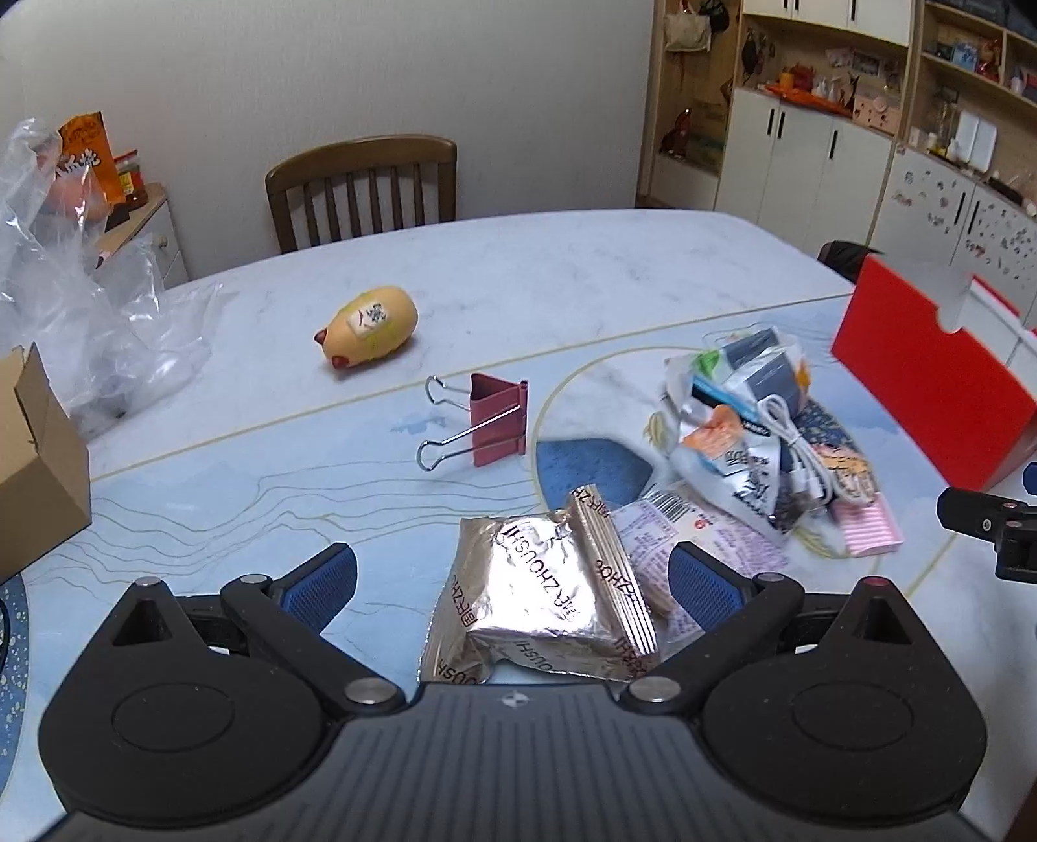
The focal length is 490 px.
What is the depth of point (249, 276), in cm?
47.7
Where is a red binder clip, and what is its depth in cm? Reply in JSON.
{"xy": [493, 418], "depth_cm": 26.4}
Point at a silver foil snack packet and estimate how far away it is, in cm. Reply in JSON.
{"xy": [545, 596], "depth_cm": 18.4}
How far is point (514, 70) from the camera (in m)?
0.97
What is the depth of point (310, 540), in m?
0.24
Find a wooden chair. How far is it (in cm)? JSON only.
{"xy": [363, 157], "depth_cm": 95.6}
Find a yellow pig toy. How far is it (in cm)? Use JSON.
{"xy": [371, 326], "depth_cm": 32.4}
